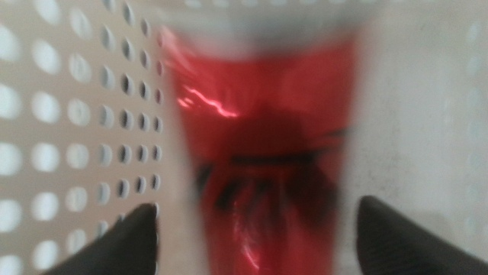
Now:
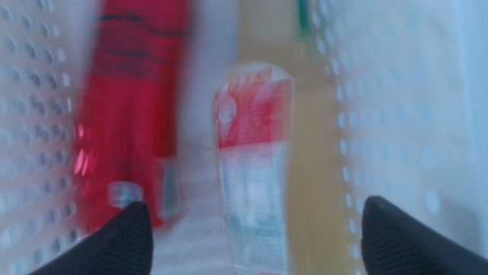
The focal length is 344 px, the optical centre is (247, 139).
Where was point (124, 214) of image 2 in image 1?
on the gripper
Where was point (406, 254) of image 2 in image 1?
on the gripper
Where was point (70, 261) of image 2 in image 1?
on the gripper
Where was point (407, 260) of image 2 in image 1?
on the gripper
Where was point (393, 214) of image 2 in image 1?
on the gripper
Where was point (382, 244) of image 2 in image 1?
on the gripper
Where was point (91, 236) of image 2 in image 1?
on the gripper
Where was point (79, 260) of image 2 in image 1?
on the gripper
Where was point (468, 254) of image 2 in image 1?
on the gripper
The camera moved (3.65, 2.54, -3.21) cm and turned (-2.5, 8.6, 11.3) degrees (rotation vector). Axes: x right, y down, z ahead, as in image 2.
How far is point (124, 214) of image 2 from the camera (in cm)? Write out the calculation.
Same point in image 1: it moves with the camera, so can't triangulate
Depth by eye ≈ 10.5 cm
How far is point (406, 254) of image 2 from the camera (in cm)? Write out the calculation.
Same point in image 1: it moves with the camera, so can't triangulate
Depth by eye ≈ 8.9 cm
